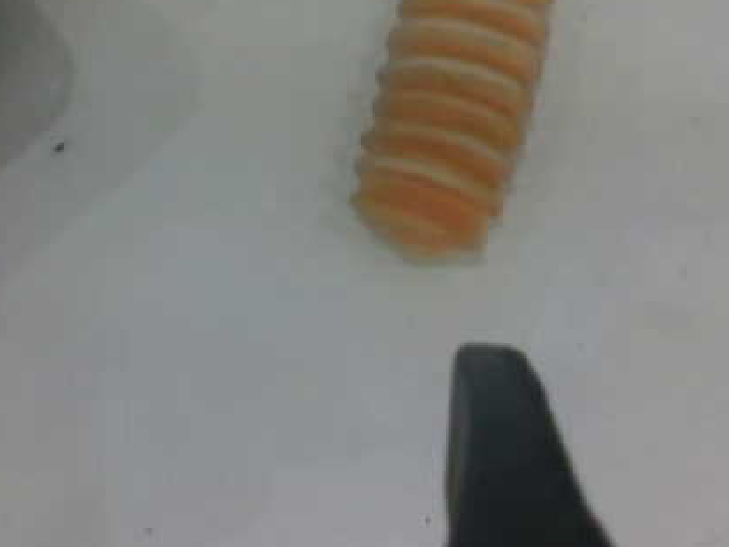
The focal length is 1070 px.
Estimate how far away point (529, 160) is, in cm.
44.8
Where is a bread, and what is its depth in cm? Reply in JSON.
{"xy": [452, 117], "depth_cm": 41.2}
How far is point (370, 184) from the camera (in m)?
0.416
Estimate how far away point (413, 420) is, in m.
0.411
